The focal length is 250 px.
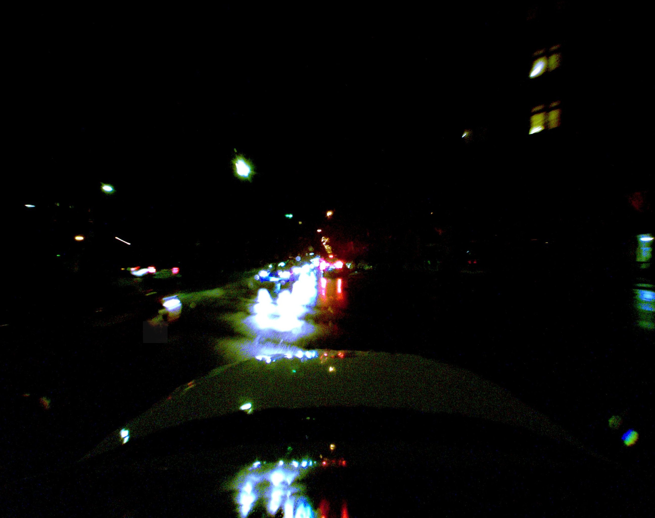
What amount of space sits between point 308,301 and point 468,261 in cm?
1382

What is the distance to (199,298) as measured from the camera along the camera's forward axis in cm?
926

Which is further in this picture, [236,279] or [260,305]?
[236,279]

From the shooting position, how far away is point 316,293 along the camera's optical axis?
10688 millimetres

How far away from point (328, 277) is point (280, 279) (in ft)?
32.9

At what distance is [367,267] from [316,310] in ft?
72.8

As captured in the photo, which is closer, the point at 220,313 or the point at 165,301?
the point at 165,301

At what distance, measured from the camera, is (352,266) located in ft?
102

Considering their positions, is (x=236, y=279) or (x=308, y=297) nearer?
(x=308, y=297)

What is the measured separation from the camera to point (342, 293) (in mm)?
10508

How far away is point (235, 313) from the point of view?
6.76 metres

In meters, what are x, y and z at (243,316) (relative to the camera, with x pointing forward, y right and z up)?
(6.40, -2.31, -1.51)

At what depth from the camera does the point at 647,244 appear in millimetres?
16668

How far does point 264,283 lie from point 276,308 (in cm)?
670

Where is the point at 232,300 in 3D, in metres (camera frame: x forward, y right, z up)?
(8.76, -3.57, -1.52)

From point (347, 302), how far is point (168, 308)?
4962 mm

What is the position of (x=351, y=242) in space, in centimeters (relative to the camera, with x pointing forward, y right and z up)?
(2683, 208, 162)

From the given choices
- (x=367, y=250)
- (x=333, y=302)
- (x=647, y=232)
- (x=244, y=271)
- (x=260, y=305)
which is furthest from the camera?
(x=367, y=250)

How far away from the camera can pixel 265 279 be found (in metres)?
13.7

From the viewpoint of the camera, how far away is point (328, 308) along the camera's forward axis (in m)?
7.20

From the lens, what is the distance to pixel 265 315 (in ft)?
21.2

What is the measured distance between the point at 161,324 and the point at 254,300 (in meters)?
4.01

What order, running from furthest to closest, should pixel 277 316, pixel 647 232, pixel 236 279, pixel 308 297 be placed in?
1. pixel 236 279
2. pixel 647 232
3. pixel 308 297
4. pixel 277 316
